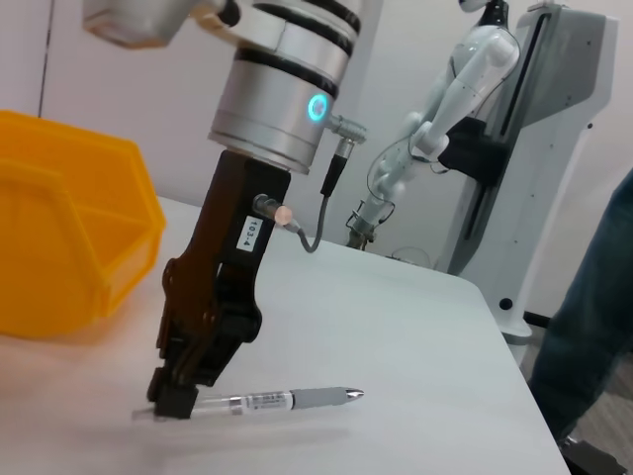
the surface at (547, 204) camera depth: 191.6 cm
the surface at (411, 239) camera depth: 240.9 cm
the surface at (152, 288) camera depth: 52.1 cm
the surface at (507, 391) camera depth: 50.6 cm
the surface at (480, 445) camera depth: 41.6 cm
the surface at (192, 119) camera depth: 78.9 cm
